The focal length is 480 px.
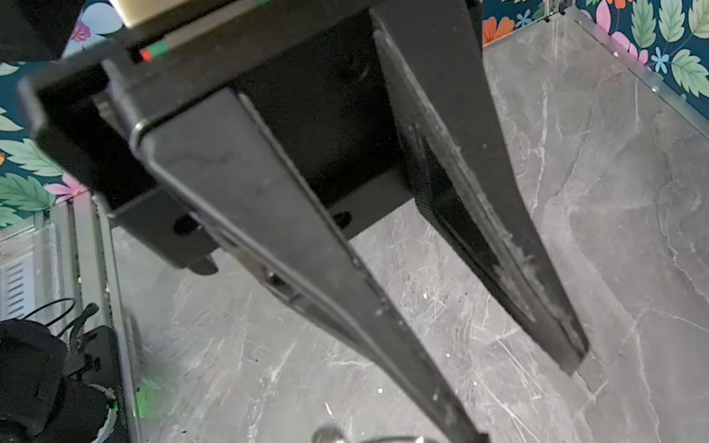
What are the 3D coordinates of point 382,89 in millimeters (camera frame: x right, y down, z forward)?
(9, -32, 129)

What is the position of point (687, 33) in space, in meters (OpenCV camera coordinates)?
(0.419, -0.227, 0.534)

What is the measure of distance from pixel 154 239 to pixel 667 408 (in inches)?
16.92

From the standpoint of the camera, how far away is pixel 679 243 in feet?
1.476

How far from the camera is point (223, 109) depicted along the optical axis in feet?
0.350

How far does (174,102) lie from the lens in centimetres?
10.8

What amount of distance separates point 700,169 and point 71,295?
0.758 meters

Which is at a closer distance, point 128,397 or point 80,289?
point 128,397

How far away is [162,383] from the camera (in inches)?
21.86

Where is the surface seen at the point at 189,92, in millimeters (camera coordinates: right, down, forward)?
(-30, -24, 108)

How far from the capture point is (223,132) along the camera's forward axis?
10.5cm

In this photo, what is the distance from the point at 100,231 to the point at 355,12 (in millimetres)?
679

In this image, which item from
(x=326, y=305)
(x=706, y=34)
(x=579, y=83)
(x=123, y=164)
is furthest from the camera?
(x=579, y=83)

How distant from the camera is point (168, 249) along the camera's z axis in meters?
0.151

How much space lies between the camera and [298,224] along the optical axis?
0.099m

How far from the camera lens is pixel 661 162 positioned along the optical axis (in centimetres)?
51.2

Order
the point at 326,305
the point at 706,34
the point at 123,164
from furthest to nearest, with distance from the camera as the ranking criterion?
the point at 706,34
the point at 123,164
the point at 326,305

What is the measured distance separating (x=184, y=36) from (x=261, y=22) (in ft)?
0.056

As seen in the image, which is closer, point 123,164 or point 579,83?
point 123,164

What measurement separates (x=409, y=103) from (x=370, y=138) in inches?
1.14

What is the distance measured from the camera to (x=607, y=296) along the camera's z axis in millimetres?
446

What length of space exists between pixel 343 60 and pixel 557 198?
1.573ft

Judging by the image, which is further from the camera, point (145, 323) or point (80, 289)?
point (80, 289)
